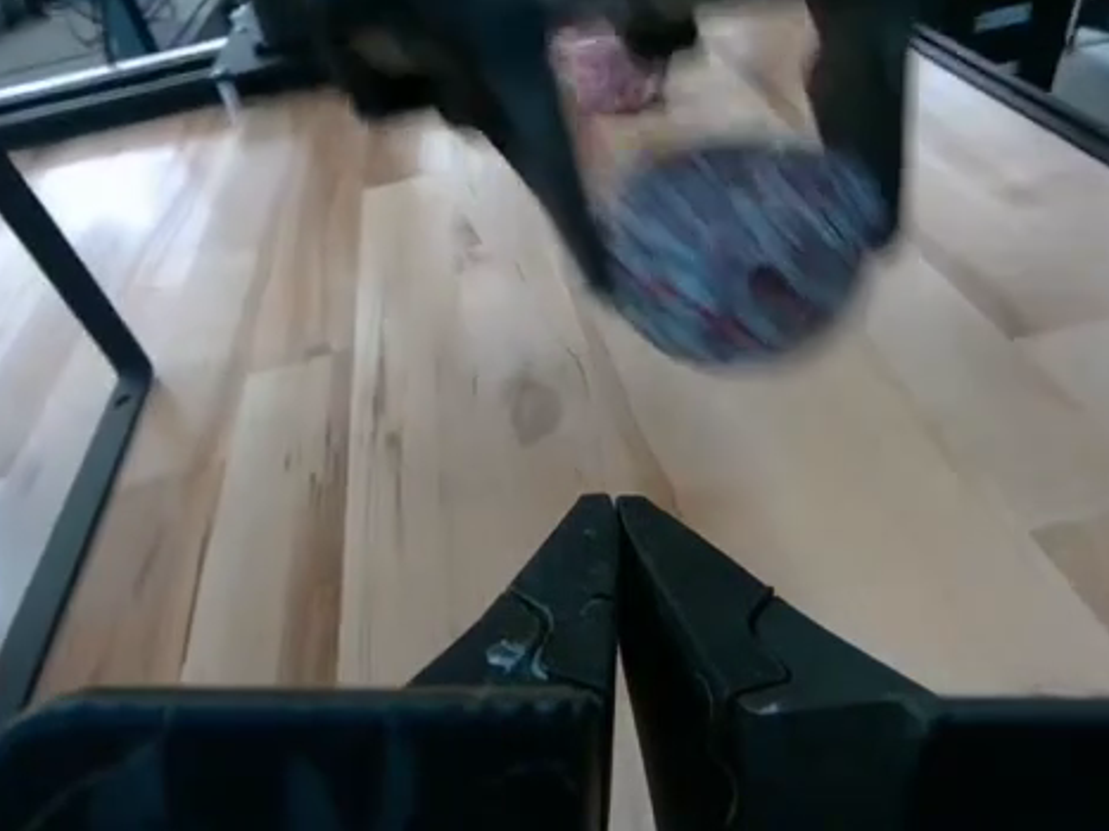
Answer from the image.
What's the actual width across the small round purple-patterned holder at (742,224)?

63mm

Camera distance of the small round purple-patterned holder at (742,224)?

177mm

